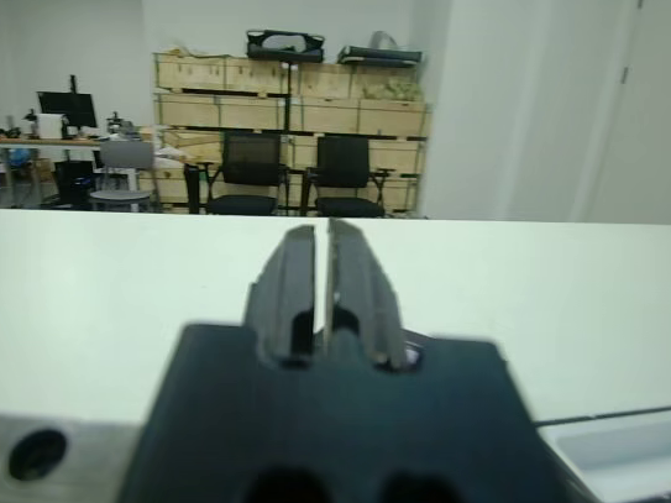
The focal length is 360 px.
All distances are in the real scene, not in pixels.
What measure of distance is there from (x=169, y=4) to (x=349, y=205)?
7.294ft

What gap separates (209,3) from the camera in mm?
2926

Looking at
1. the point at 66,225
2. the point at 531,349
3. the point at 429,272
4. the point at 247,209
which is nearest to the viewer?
the point at 531,349

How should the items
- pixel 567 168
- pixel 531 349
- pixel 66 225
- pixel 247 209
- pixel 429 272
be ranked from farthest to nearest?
1. pixel 567 168
2. pixel 247 209
3. pixel 66 225
4. pixel 429 272
5. pixel 531 349

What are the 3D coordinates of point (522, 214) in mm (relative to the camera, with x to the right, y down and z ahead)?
(1437, -284, 2911)

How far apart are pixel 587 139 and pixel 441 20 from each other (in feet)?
4.423

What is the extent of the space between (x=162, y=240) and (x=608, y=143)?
3.170m

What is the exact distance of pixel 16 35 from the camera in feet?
10.118

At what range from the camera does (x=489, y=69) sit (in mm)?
2641

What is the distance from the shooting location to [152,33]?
9.701ft

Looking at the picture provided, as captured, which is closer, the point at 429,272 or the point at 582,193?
the point at 429,272

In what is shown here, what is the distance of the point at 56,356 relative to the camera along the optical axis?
22.7 centimetres

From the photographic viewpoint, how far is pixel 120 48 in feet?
10.408

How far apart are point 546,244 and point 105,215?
72.0cm

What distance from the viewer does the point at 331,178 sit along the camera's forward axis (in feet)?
8.800

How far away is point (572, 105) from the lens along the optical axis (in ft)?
8.831

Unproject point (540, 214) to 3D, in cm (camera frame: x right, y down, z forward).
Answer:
(157.5, -28.3, 290.9)

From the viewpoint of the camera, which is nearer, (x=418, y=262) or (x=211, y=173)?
(x=418, y=262)

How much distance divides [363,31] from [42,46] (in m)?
2.838

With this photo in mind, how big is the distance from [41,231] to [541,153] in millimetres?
3077

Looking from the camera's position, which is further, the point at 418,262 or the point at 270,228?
the point at 270,228

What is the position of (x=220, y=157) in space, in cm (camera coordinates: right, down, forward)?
(-87.8, -71.8, 276.7)

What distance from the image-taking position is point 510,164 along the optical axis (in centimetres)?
281.5
